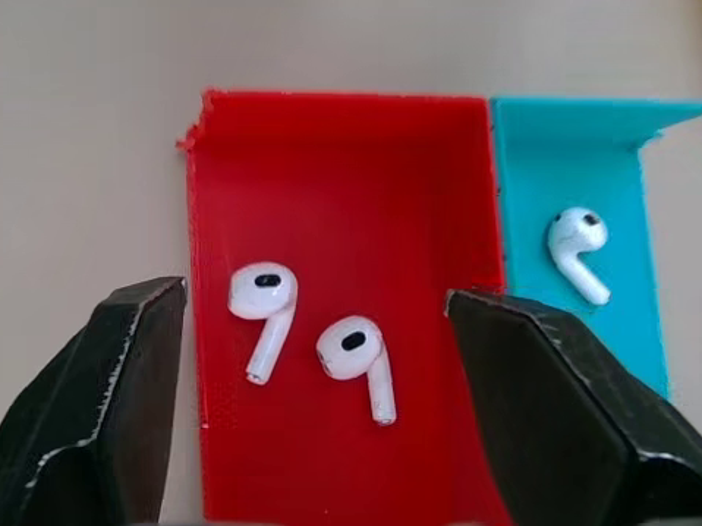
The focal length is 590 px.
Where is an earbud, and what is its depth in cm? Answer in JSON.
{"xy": [263, 287], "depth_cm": 15.7}
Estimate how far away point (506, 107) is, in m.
0.154
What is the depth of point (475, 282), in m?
0.159
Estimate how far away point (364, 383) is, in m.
0.166
